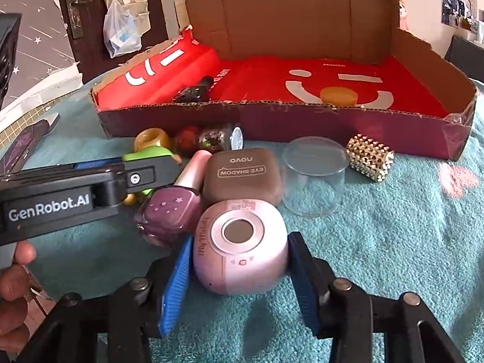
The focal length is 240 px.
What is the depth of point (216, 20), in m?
0.360
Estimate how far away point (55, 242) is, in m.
0.142
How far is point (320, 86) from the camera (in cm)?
27.7
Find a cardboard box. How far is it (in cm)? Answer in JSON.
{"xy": [297, 19], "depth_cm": 32.6}
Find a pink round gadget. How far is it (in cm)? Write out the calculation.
Location: (239, 256)
Endpoints: (194, 248), (286, 245)
Size in pixels = sqrt((286 - 194)^2 + (248 - 245)^2) = 92 px
Actual size ≈ 4.1 cm
Distance = focal length * actual size / size in pixels = 240 * 4.1 / 92 = 10.7 cm
